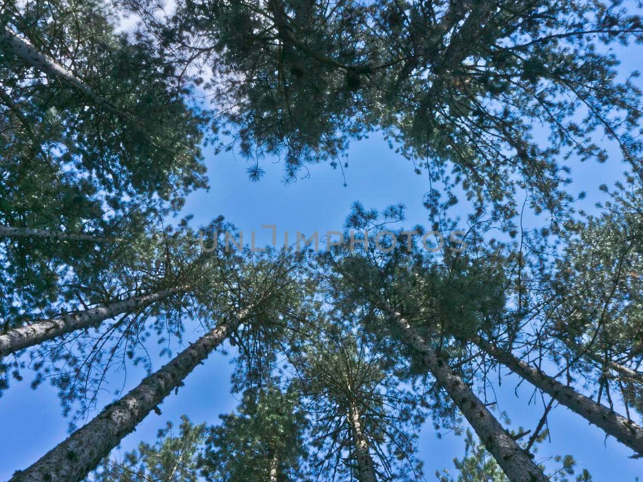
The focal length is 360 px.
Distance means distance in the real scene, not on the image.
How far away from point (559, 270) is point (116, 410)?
289 inches

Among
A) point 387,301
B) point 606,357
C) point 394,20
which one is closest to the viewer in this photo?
point 606,357

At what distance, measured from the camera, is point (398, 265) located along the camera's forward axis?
6621mm

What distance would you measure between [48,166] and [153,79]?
7.54 feet

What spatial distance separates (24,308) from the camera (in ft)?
20.6

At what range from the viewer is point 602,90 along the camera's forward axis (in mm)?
5449

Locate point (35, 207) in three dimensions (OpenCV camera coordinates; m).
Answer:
(-4.13, -0.49, 5.36)

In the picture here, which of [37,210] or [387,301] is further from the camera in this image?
[387,301]

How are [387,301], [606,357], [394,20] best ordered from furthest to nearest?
[387,301] → [394,20] → [606,357]

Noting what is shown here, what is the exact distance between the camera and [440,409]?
7.17 metres

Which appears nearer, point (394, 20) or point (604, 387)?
point (604, 387)

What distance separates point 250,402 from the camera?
7.68 meters

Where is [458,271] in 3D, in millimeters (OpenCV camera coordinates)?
(2264, 505, 5899)

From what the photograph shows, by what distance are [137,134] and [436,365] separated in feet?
22.1

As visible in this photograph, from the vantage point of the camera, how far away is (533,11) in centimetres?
543

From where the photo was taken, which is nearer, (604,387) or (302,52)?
(604,387)

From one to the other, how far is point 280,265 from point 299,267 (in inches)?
18.7

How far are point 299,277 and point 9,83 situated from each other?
6.52m

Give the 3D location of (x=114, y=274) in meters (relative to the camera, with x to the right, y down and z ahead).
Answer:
(-4.21, 0.68, 7.51)

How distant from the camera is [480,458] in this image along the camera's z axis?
7.16 metres

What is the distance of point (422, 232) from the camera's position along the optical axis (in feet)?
20.1

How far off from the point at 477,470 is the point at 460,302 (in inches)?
146

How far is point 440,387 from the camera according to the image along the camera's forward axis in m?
6.62
